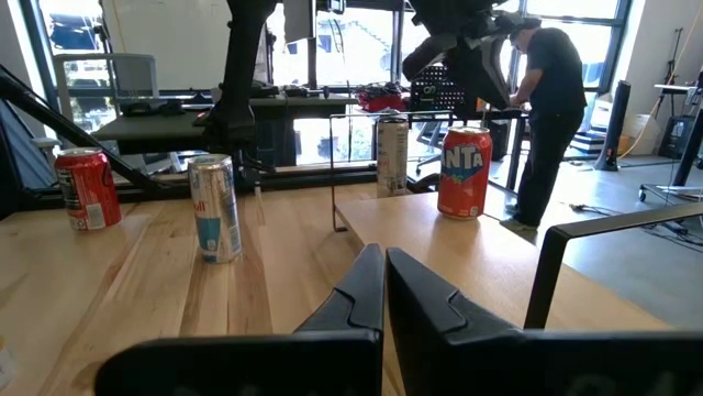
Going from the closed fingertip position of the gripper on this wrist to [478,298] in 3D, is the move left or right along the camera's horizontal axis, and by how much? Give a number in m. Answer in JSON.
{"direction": "right", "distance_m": 0.102}

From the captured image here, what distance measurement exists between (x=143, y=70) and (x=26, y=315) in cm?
223.6

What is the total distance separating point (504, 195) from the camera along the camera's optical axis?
131.95 inches

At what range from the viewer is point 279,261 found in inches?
18.85

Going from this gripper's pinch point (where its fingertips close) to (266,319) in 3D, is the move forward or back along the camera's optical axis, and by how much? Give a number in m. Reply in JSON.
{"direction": "forward", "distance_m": 0.258}

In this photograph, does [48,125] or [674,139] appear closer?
[48,125]

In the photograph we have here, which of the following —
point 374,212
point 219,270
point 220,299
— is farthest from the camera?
point 374,212

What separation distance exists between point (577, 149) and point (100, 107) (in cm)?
491.4

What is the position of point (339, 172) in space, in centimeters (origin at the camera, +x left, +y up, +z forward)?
(4.5, 6.7, 82.9)

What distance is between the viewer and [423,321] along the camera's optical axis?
2.62 inches

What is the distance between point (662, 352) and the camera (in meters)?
0.036

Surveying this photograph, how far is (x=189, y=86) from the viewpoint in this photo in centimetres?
319.1

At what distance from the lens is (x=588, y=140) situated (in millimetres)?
4411

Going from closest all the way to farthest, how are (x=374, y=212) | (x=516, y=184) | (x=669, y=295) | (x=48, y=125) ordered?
(x=374, y=212) → (x=48, y=125) → (x=669, y=295) → (x=516, y=184)

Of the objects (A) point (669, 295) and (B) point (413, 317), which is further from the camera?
(A) point (669, 295)

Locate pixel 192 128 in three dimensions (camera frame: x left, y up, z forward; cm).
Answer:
(50.7, 22.2, 108.3)

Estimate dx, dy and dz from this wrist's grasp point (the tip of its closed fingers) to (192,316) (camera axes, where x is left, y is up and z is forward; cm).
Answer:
(18.4, -10.1, 26.1)

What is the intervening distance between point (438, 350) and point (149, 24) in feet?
12.219

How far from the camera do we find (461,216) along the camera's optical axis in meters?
0.493

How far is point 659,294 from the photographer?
6.053 feet

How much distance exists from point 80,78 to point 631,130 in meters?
5.992

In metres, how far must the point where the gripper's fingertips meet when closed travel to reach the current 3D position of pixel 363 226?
0.375

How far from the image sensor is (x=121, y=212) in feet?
2.044

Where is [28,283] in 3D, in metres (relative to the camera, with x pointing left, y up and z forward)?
(0.392, -0.097, 0.419)

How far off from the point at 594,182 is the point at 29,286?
436.6 cm

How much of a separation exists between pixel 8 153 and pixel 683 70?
653.9cm

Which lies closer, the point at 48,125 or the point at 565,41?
the point at 48,125
